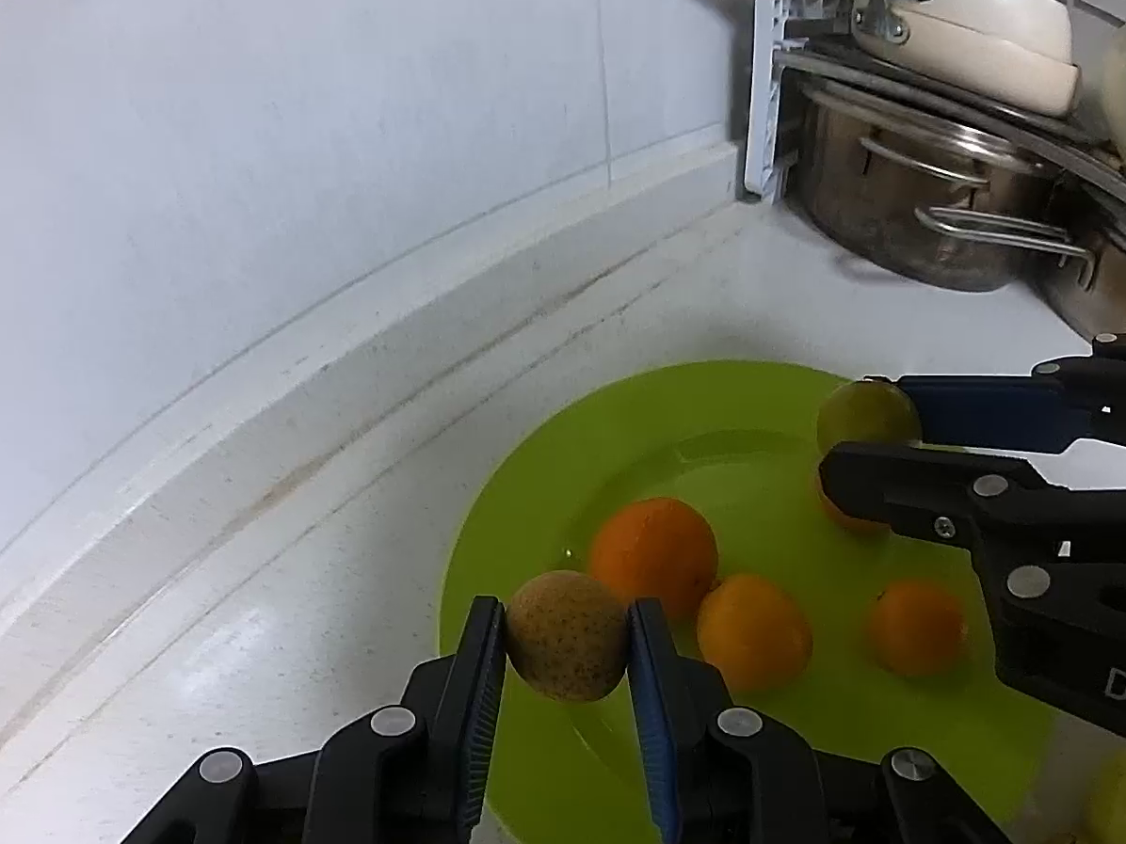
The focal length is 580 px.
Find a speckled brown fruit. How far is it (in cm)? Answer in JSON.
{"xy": [566, 646], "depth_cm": 10.7}
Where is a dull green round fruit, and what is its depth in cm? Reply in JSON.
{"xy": [864, 412], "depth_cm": 12.7}
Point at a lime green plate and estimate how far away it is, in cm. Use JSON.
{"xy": [603, 822], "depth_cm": 13.6}
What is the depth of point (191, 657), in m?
0.190
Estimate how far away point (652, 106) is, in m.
0.301
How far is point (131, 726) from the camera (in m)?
0.168
